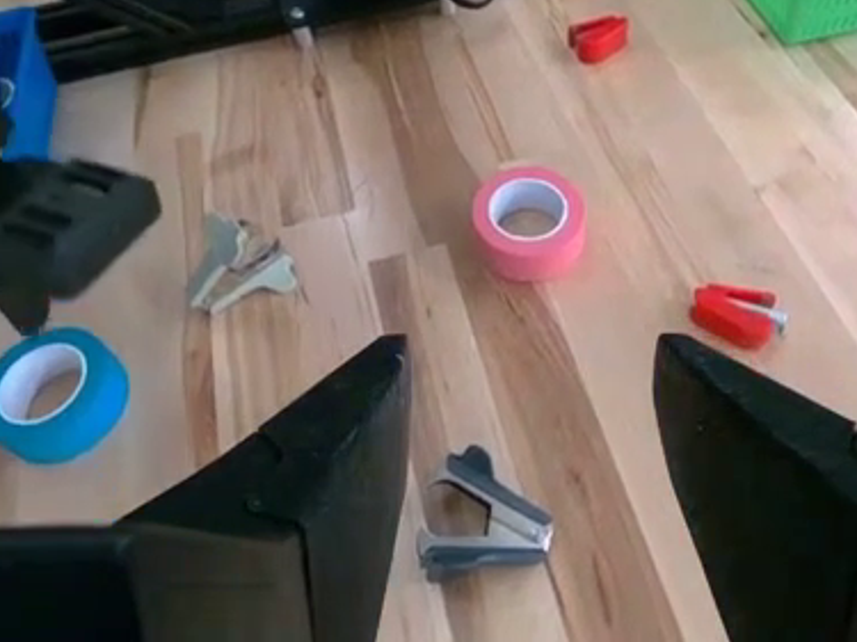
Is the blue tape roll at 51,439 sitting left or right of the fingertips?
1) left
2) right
1)
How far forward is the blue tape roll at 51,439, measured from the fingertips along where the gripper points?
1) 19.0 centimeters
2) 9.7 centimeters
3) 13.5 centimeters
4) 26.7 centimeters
1)
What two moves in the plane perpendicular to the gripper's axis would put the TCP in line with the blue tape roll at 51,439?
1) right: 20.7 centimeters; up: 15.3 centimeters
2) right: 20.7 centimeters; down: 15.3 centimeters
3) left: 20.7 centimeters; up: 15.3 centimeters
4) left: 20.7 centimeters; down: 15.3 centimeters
4)
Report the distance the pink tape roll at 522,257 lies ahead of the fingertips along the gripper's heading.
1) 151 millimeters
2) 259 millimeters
2)
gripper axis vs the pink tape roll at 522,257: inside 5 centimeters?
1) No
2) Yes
1)
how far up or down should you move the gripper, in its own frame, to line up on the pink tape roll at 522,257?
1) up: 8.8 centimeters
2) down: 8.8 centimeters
2)
